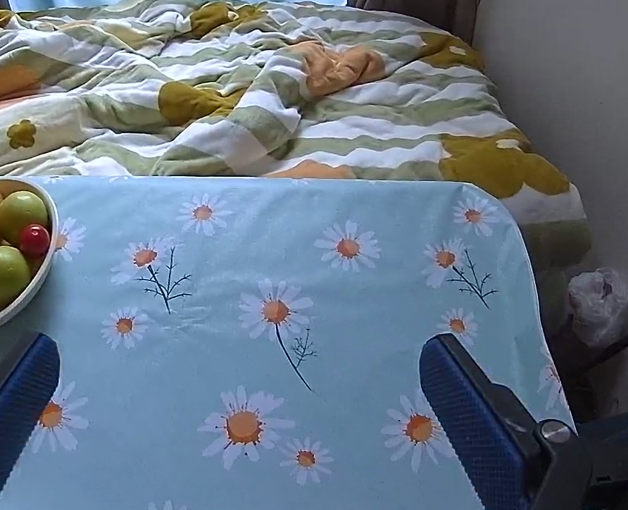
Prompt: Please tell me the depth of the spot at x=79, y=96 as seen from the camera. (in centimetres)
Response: Roughly 73.7 centimetres.

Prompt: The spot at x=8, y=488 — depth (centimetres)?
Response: Roughly 23.2 centimetres.

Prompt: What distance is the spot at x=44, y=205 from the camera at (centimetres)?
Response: Roughly 35.4 centimetres.

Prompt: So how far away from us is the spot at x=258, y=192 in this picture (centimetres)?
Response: Roughly 44.3 centimetres.

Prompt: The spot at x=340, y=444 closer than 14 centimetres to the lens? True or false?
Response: False.

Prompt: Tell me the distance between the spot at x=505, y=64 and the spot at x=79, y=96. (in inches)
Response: Roughly 44.9 inches.

